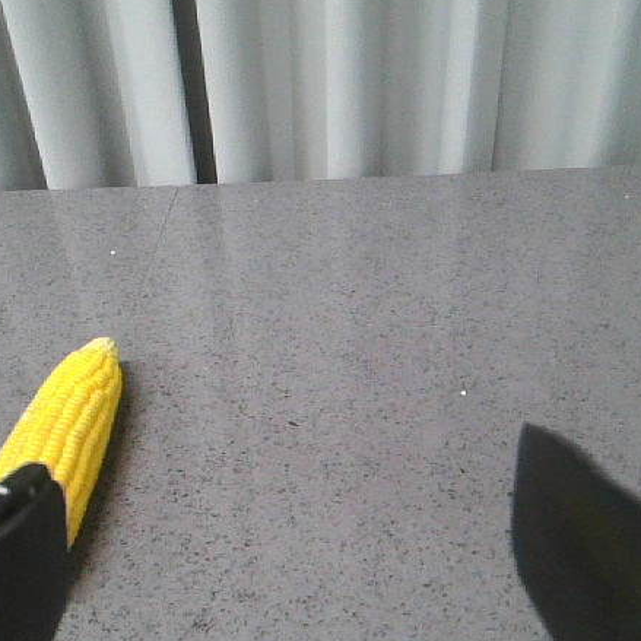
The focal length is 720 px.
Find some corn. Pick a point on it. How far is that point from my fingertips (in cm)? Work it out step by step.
Where the fingertips would meet: pixel (298, 509), depth ~ 11.7 cm
Corn: pixel (62, 431), depth ~ 36.9 cm
Forward = object depth - fingertip depth = 36.9 - 11.7 = 25.2 cm
Right of the fingertips ~ -11.5 cm
Down from the fingertips ~ 2.9 cm
Straight-line distance = sqrt(forward**2 + right**2 + down**2) = sqrt(25.2**2 + (-11.5)**2 + 2.9**2) = 27.9 cm
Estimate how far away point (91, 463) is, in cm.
37.3
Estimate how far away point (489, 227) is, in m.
0.626
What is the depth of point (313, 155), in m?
0.738
